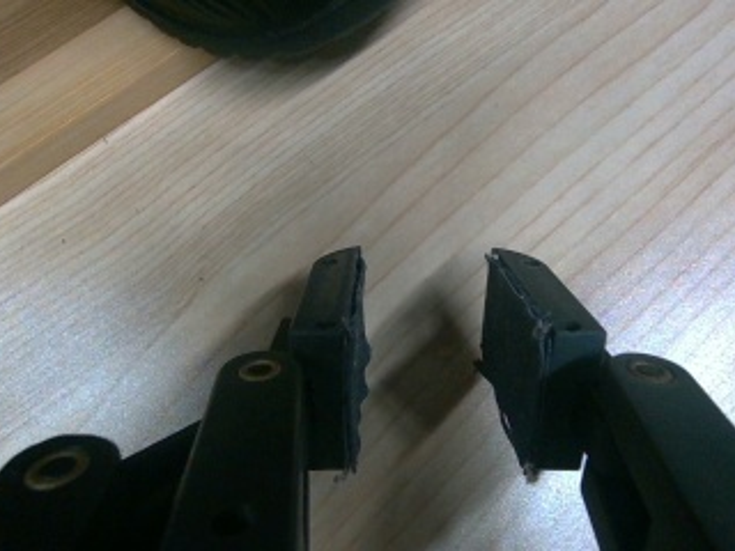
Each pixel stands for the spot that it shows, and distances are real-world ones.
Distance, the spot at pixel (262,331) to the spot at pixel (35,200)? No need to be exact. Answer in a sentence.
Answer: Going straight from the spot at pixel (262,331) to the spot at pixel (35,200) covers 7 centimeters.
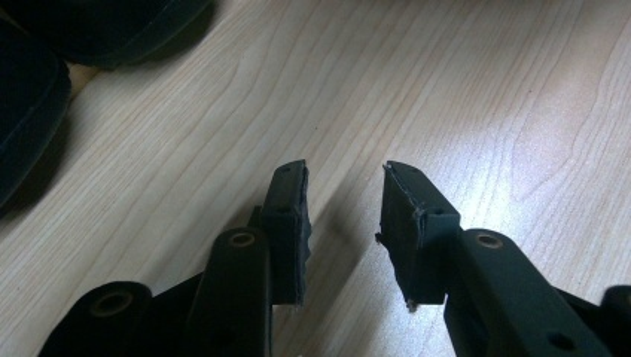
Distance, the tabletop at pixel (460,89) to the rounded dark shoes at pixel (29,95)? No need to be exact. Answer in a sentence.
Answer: Going straight from the tabletop at pixel (460,89) to the rounded dark shoes at pixel (29,95) covers 16 centimeters.
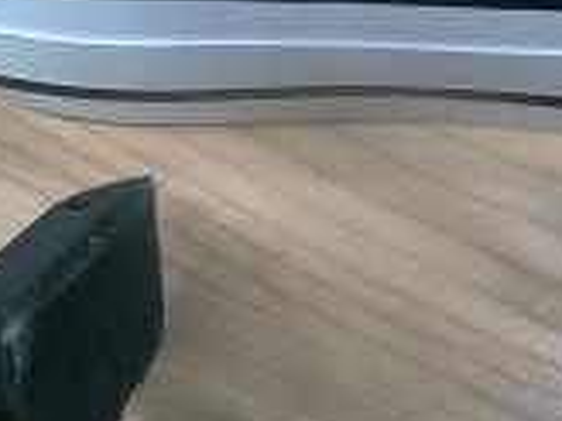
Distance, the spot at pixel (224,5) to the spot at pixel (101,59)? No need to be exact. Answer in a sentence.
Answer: Going straight from the spot at pixel (224,5) to the spot at pixel (101,59) covers 2 centimeters.
